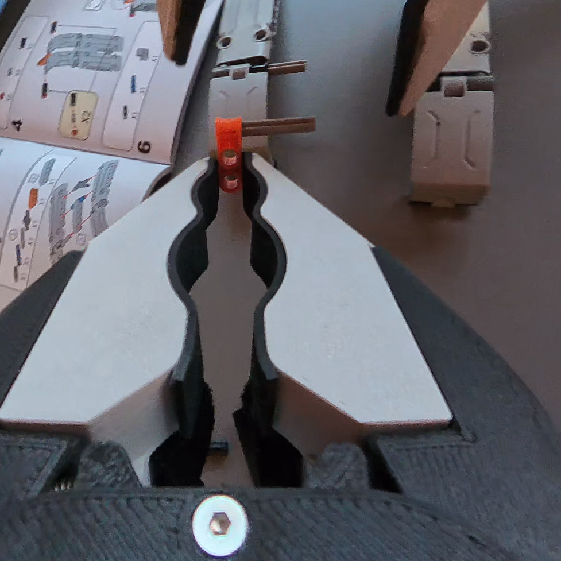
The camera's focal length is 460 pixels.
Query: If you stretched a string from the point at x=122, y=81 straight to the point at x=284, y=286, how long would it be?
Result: 6.9 inches
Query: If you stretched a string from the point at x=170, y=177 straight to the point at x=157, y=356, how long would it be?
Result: 5.9 inches
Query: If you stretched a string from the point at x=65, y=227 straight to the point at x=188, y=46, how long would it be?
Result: 4.5 inches
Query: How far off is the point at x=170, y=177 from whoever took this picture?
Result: 8.2 inches
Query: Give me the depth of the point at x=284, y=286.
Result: 3.5 inches
